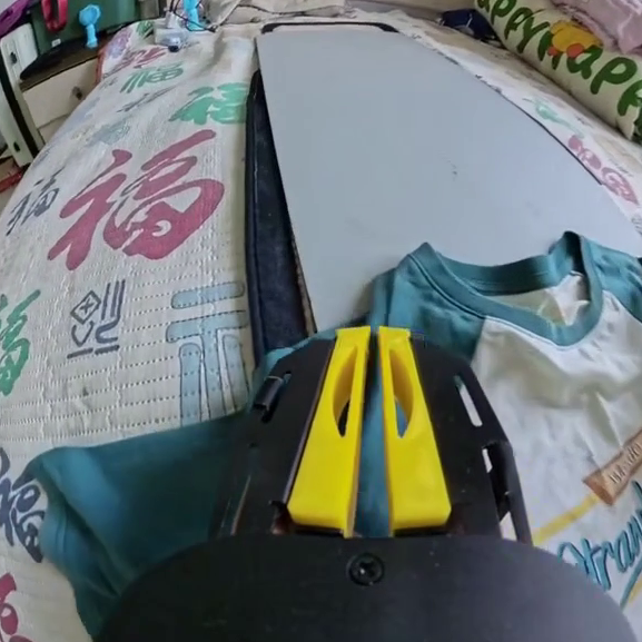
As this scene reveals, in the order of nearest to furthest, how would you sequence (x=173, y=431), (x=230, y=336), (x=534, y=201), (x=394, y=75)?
1. (x=173, y=431)
2. (x=230, y=336)
3. (x=534, y=201)
4. (x=394, y=75)

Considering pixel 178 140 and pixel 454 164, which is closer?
pixel 454 164

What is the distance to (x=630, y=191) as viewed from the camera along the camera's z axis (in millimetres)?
524

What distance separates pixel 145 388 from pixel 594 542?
48.0 centimetres

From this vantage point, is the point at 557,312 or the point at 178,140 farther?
the point at 178,140

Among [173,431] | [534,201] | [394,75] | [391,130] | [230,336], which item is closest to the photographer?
[173,431]

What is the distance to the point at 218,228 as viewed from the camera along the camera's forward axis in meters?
0.402

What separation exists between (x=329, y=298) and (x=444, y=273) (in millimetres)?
126

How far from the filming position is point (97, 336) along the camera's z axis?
324 millimetres

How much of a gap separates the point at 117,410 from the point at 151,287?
148mm

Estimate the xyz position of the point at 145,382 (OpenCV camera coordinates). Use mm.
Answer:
(-182, 60, 295)

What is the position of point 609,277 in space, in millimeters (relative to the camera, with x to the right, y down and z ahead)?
(416, -67, 328)

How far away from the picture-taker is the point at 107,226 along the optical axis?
16.49 inches

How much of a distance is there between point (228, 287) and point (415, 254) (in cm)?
21.1

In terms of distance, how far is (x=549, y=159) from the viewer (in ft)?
1.609

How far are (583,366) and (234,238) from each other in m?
0.453

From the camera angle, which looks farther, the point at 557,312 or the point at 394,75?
the point at 394,75

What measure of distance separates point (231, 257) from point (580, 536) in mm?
491

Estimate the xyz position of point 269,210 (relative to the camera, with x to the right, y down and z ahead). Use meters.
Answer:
(-0.069, -0.142, 0.394)

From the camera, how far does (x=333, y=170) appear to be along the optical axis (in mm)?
426

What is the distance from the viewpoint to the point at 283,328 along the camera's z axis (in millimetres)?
307

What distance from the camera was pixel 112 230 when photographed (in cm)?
41.3

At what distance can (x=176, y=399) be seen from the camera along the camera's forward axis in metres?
0.285
